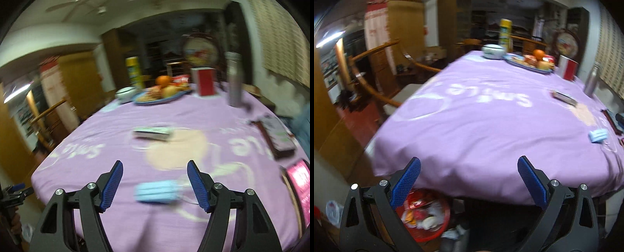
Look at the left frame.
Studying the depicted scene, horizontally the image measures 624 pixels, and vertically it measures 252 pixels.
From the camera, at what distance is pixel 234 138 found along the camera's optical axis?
0.254 meters

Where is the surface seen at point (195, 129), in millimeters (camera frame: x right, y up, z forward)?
(110, 5, 324)

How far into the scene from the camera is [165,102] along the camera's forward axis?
56.2cm

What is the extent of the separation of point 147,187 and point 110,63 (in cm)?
274.8

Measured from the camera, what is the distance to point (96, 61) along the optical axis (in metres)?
2.162

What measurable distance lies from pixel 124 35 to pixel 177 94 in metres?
2.678

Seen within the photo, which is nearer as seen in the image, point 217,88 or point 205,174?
point 205,174

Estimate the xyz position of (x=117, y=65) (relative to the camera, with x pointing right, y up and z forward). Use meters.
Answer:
(-0.818, 1.416, 2.181)

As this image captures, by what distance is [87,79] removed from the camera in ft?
6.643

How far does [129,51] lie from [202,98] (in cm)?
274.1

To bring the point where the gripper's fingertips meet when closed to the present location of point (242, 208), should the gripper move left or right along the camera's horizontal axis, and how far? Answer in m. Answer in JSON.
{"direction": "right", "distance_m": 0.060}

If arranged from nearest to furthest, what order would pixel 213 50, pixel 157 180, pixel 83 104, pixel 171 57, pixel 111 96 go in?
pixel 157 180
pixel 213 50
pixel 83 104
pixel 111 96
pixel 171 57

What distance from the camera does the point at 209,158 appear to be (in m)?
0.226

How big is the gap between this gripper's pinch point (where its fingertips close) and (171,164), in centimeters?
11.9

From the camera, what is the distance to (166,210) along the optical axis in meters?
0.154

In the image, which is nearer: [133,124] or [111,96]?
[133,124]

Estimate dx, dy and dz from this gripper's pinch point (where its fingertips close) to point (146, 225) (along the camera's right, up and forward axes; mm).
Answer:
(-15, -104, 7)

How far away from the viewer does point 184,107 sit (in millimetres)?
471

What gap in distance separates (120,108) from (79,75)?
6.492ft

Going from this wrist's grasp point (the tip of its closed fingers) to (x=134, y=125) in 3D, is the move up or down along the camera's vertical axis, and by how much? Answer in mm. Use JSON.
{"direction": "up", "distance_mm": 57}

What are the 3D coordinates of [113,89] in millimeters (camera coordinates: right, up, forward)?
(-987, 978, 2517)

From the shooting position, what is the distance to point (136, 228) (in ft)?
0.441

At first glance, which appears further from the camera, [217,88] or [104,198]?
[217,88]

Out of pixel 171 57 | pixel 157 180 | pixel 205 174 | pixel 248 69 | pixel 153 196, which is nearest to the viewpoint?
pixel 205 174

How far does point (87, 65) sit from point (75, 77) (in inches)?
17.74

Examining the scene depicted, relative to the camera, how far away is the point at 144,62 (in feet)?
10.789

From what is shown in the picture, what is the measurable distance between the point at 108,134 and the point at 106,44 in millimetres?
2611
